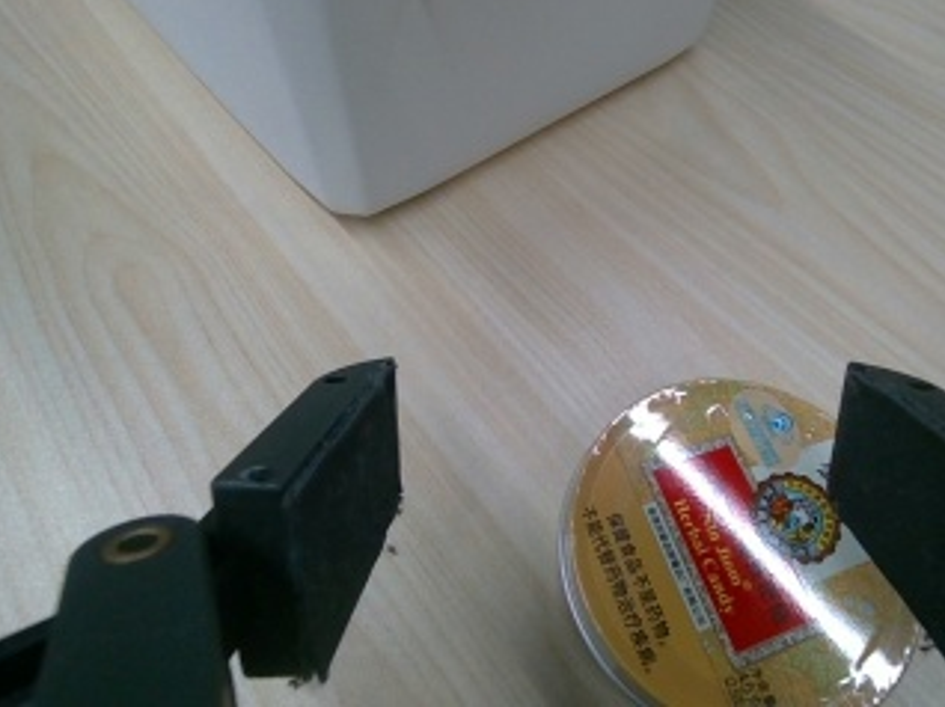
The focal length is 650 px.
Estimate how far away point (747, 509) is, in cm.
12.9
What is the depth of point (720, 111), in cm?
22.9
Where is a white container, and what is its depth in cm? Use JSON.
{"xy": [384, 87], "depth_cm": 15.3}
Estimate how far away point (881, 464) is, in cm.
8.7
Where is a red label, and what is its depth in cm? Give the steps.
Location: (708, 488)
Edge pixels: (691, 456), (773, 637)
Apparent span = √((773 − 691)² + (637 − 456)²) = 199 px
Physical span ≈ 3.6 cm
Depth = focal length × physical span ÷ apparent span = 650 × 3.6 ÷ 199 = 11.8 cm
